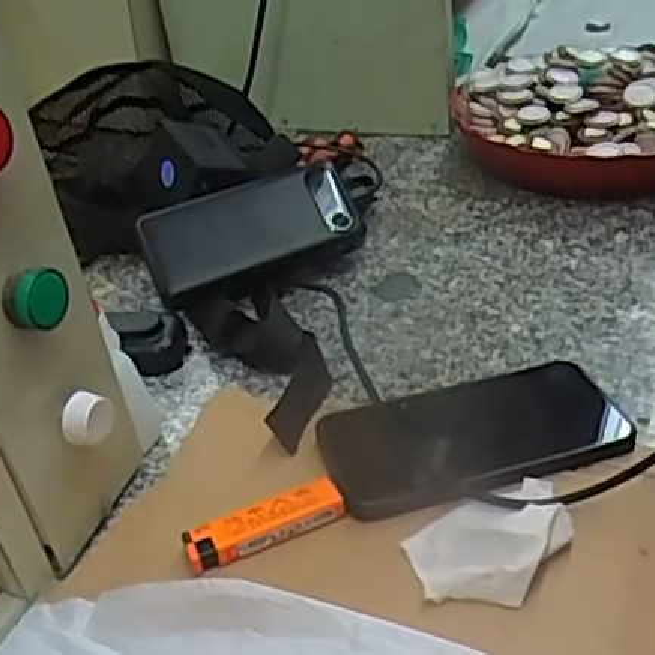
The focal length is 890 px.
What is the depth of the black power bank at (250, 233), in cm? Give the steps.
Edges: (146, 264), (351, 198)
Physical span ≈ 15.9 cm
Span in pixels = √((351 − 146)² + (264 − 198)²) = 215 px
Depth = focal length × physical span / span in pixels = 890 × 15.9 / 215 = 65.8 cm
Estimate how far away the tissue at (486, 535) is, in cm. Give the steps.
Edges: (423, 587), (571, 518)
Physical span ≈ 7.7 cm
Span in pixels = √((571 − 423)² + (587 − 518)²) = 163 px
Depth = focal length × physical span / span in pixels = 890 × 7.7 / 163 = 42.0 cm
